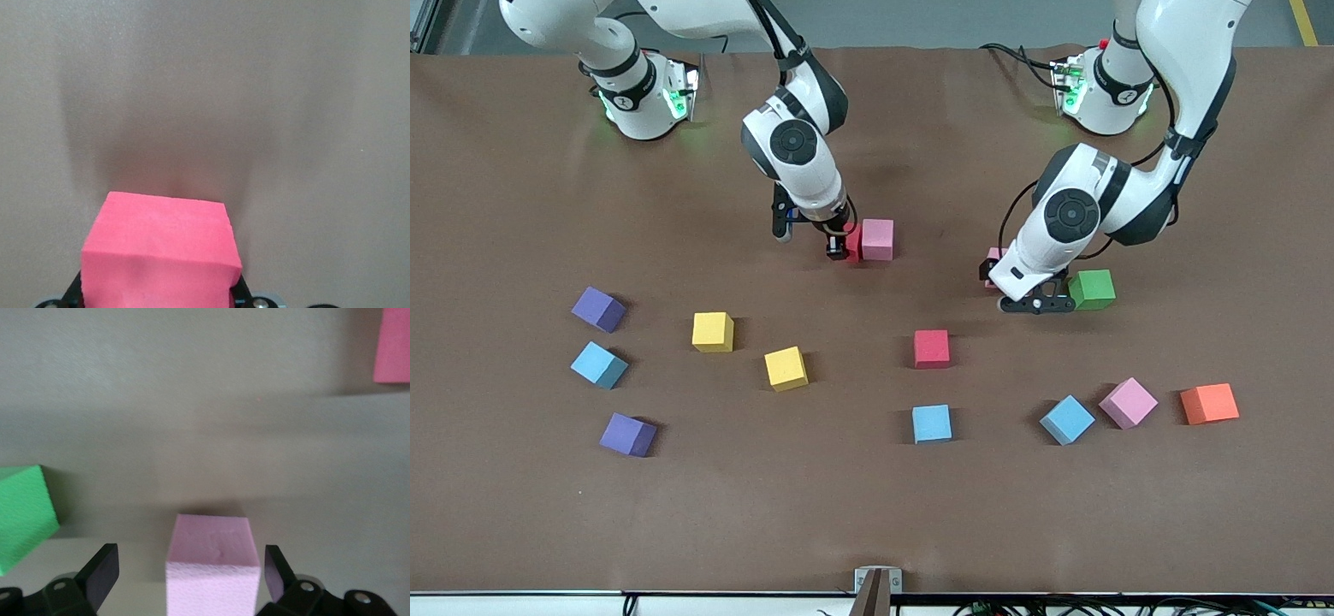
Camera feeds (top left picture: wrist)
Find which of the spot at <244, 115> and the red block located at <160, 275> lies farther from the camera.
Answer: the spot at <244, 115>
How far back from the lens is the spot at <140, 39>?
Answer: ~15.3 centimeters
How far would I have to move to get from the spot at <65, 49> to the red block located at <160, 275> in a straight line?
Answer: ~11.1 centimeters
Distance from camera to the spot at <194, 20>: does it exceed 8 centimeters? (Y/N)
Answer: Y
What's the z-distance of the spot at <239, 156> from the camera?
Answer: ~17.4 centimeters
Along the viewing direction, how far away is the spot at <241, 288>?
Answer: ~12.8 centimeters
